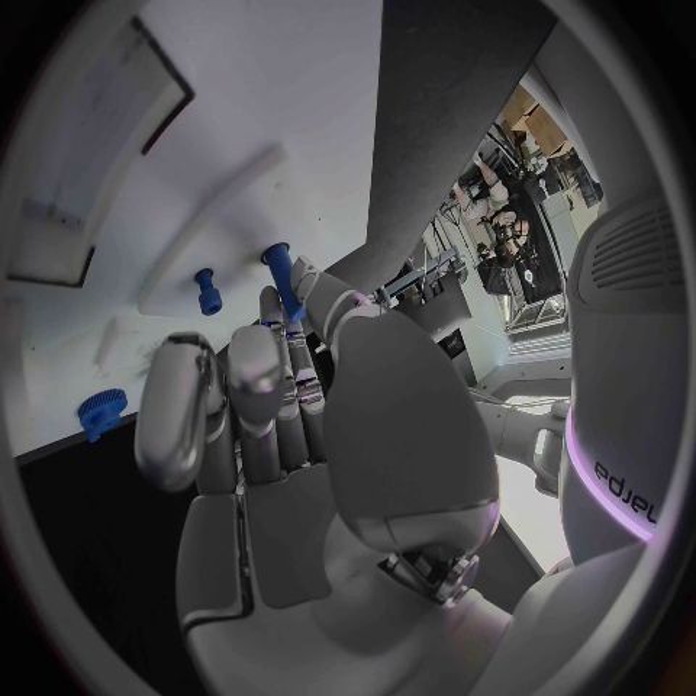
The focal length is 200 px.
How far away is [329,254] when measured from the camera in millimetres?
199

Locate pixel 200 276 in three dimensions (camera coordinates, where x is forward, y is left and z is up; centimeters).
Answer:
(9.4, 8.4, 3.4)

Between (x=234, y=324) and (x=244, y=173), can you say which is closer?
(x=244, y=173)

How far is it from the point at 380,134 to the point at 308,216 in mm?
65

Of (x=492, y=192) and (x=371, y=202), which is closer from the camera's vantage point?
(x=371, y=202)

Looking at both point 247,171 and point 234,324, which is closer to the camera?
point 247,171

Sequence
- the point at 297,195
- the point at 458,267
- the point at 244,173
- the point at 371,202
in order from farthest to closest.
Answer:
the point at 458,267 → the point at 371,202 → the point at 297,195 → the point at 244,173

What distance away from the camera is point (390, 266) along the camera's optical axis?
1.367 ft

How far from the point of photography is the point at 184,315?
11.8cm

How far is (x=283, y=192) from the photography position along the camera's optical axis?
0.09 m

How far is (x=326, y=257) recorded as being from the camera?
201mm

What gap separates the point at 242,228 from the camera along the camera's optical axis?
0.297 feet

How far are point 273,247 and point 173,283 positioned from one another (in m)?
0.07

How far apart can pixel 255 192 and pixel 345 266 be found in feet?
0.68

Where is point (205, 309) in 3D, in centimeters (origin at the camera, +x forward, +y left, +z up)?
(9.4, 7.8, 1.7)

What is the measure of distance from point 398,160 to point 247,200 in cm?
11.2

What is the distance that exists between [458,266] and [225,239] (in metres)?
1.69

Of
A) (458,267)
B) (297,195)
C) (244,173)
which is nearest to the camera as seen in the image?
(244,173)

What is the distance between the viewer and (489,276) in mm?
2241

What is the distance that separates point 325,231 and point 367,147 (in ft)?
0.23

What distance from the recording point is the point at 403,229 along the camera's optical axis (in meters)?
0.26

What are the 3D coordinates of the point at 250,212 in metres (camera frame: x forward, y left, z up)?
(0.085, 0.048, 0.055)

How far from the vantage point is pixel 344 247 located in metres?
0.20
